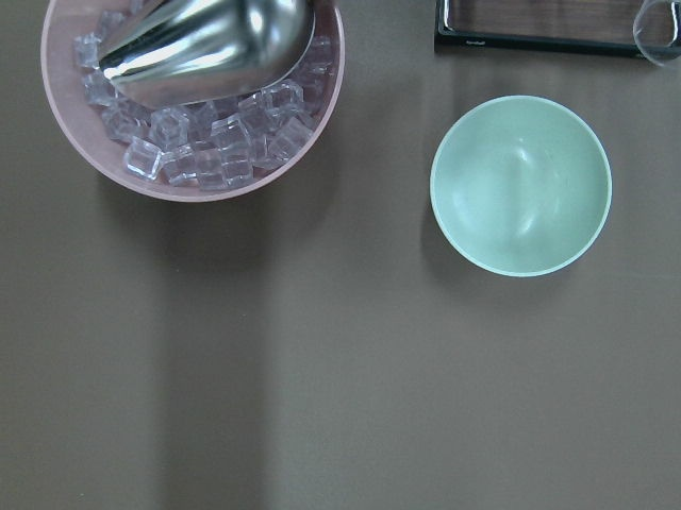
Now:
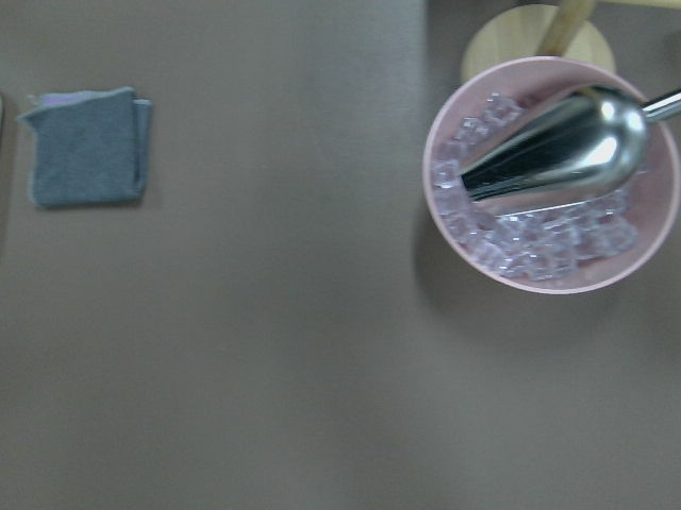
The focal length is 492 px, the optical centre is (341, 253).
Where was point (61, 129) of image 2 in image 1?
out of view
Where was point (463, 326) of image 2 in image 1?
[149, 245]
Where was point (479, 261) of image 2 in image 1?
[135, 165]
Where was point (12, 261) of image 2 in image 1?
out of view
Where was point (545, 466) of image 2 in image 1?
[231, 399]
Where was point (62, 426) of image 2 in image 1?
out of view
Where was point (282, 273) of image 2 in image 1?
out of view
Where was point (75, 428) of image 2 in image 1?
out of view
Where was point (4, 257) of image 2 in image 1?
out of view
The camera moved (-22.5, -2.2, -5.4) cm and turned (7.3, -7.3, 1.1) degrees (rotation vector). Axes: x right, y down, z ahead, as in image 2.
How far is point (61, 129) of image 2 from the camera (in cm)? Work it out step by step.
Same point in image 1: out of view, so can't triangulate
Depth ≈ 53.6 cm
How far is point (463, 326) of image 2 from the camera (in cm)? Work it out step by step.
Same point in image 1: (149, 245)
Lens distortion: small
Without the rotation = (149, 245) rotated by (-7.3, 7.3, -1.1) degrees = (218, 310)
Disparity in x = 218 − 463 = -245 px
Pixels from centre = 218 − 341 = -123 px
Depth = (focal length × move right − pixels from centre × move ahead) ÷ disparity = (492 × (-22.5) − (-123) × (-5.4)) ÷ (-245) = (-11070 − 664.2) ÷ (-245) = -11734.2 ÷ (-245) = 47.9 cm
